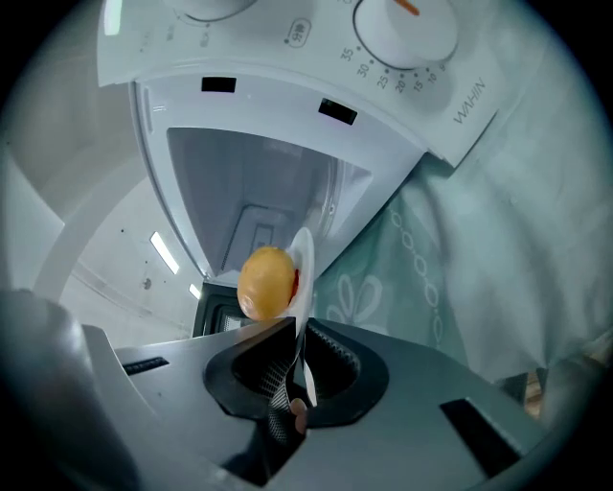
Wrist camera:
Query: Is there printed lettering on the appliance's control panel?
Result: Yes, there is.
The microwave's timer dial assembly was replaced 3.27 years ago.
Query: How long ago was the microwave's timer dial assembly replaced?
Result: 3.27 years ago
Query: Could you work out the distance between the point at 266,283 and the surface at 411,279?
Result: 13.6 centimetres
Query: Can you tell me whether the surface at 375,261 or the surface at 382,302 is closer to the camera?
Result: the surface at 382,302
Query: Camera distance of the point at 266,283?
Result: 14.2 centimetres
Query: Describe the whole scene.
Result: A grey gripper with black fingertips holds the edge of a white plate carrying a rounded, yellowish-tan item. Behind it is a white microwave with its inside exposed and control dials on its panel. A pale green patterned cloth lies on the right, and the view has the curved look of a wide-angle lens.
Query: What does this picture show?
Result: A gripper holds a white plate with a rounded, yellowish-tan item on it in front of an open white microwave.
